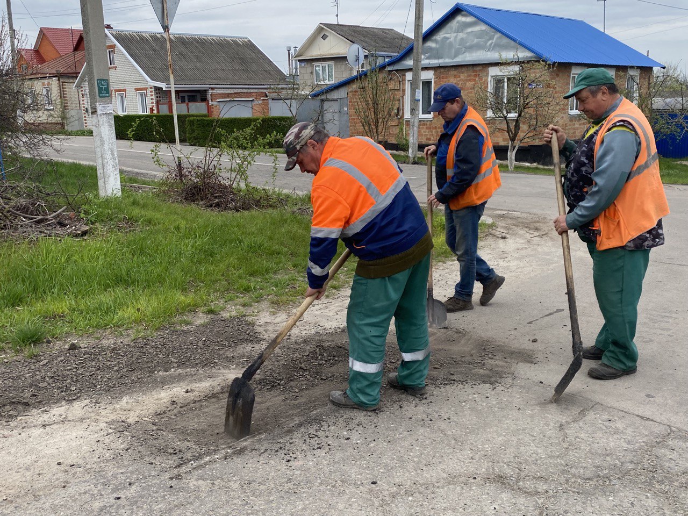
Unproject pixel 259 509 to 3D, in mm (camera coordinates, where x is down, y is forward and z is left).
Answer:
(1100, 2789, 367)

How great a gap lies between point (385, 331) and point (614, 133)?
179 centimetres

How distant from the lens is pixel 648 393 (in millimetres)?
3936

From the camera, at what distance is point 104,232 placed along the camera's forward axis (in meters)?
6.91

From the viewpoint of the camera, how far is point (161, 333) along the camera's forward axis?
16.5ft

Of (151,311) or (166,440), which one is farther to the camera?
(151,311)

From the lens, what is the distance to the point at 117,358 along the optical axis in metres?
4.54

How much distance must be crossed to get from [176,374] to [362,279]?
1562 mm

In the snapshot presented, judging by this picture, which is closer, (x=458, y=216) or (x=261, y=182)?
(x=458, y=216)

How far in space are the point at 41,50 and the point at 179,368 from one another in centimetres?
5821

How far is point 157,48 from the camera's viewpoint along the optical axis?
119 feet

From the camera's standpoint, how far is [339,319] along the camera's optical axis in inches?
214

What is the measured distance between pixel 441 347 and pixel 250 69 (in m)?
36.4

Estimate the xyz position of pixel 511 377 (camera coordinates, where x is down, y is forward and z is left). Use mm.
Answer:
(787, 4219, -1110)

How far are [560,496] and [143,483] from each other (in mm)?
1920

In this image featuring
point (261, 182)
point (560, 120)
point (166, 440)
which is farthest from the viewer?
point (560, 120)

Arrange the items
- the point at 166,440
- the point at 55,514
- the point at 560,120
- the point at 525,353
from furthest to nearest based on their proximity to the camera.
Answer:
the point at 560,120
the point at 525,353
the point at 166,440
the point at 55,514

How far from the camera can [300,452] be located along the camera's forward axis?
3266mm

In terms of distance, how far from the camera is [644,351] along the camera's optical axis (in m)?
4.60

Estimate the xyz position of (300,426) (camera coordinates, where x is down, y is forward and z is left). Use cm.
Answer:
(94, 355, 24)

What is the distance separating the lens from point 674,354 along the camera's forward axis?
452 cm

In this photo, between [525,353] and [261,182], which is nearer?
[525,353]

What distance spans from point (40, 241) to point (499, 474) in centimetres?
504
